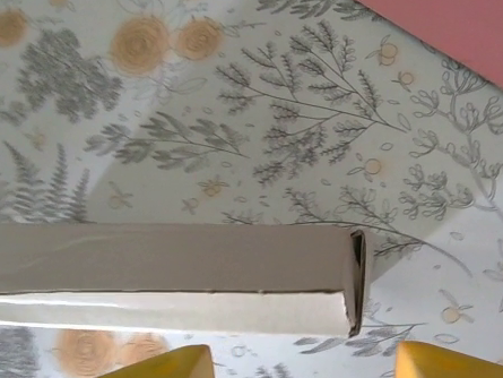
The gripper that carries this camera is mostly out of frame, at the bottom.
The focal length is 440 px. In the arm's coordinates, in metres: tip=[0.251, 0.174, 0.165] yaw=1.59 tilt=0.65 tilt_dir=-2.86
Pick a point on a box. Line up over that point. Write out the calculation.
Box: pixel (214, 277)
Where the gripper would land: (358, 313)
Gap right in the picture ≈ -0.023 m
Gap up in the picture ≈ 0.018 m
Picture right, in the arm's axes = (cos(yaw), sin(yaw)) = (cos(1.59), sin(1.59)) = (-0.019, 1.000)
Picture up, in the arm's axes = (-sin(yaw), cos(yaw)) = (-1.000, -0.019)
Move = gap right × picture right + gap up × picture up = -0.023 × (-0.019, 1.000) + 0.018 × (-1.000, -0.019) = (-0.018, -0.023) m
Target = tip + move = (0.251, 0.174) + (-0.018, -0.023) = (0.233, 0.151) m
Distance to move = √((-0.018)² + (-0.023)²) = 0.029 m
Lined up before moving (within 0.02 m)? 0.029 ≥ 0.02, so no
